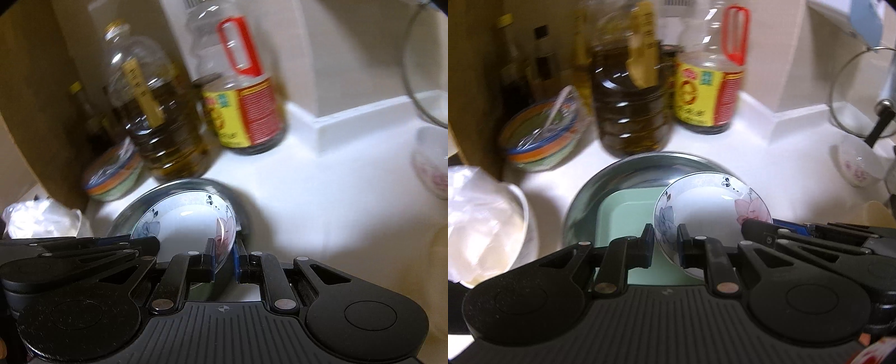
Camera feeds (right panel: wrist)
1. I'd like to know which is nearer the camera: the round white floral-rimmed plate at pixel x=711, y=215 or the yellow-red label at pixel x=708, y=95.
Should be the round white floral-rimmed plate.
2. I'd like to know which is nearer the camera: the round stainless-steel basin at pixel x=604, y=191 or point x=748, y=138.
Should be the round stainless-steel basin at pixel x=604, y=191.
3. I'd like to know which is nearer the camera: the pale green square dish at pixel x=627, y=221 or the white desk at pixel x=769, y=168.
Should be the pale green square dish.
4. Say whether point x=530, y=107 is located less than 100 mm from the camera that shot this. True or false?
false
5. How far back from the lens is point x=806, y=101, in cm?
Close to 33.5 cm.
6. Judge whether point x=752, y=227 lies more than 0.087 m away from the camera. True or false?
true
